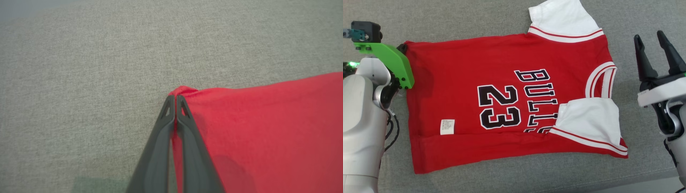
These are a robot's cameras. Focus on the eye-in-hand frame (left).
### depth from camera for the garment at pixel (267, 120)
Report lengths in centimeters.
11.6 cm

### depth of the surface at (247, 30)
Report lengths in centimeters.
14.8 cm

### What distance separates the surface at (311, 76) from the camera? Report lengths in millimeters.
129 mm

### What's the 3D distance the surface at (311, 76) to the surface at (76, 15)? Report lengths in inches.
10.9 in

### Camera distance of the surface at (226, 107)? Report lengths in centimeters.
11.9 cm

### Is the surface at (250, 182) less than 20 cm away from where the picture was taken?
Yep

